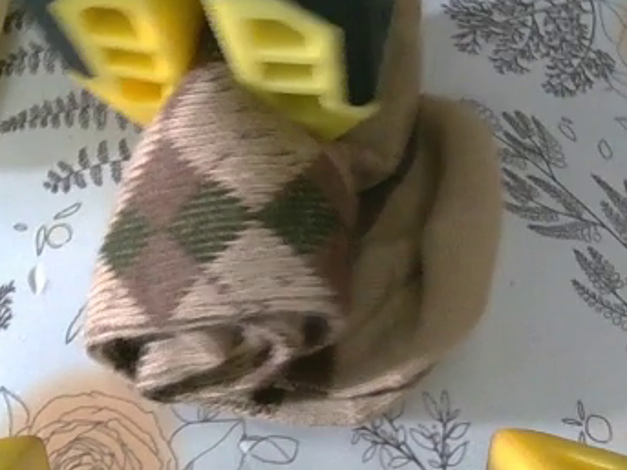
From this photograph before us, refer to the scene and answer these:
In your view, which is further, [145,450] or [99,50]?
[145,450]

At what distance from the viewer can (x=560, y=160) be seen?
0.187 metres

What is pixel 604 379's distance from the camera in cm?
16.5

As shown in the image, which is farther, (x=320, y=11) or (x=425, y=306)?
(x=425, y=306)

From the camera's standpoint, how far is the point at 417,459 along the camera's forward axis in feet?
0.508

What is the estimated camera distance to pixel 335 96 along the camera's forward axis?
12.5 centimetres

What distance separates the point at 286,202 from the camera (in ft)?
0.401

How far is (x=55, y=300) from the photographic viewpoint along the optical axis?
0.533 ft

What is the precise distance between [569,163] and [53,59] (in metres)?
0.140

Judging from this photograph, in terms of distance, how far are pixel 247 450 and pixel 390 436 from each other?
31 millimetres

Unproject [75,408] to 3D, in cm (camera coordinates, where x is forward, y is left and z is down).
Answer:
(15.3, 5.2, 3.8)

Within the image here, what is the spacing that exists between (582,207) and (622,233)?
0.43 inches

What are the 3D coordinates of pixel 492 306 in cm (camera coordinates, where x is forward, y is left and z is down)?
(17.0, -4.1, 1.6)

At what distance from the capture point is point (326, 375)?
0.142 meters

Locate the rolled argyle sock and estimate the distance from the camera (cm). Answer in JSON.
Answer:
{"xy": [227, 244], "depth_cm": 11.9}

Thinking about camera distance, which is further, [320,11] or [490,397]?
[490,397]

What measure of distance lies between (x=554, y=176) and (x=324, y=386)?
85 millimetres

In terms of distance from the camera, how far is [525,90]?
0.640ft

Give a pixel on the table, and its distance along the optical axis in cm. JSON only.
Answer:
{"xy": [620, 220], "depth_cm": 18.1}
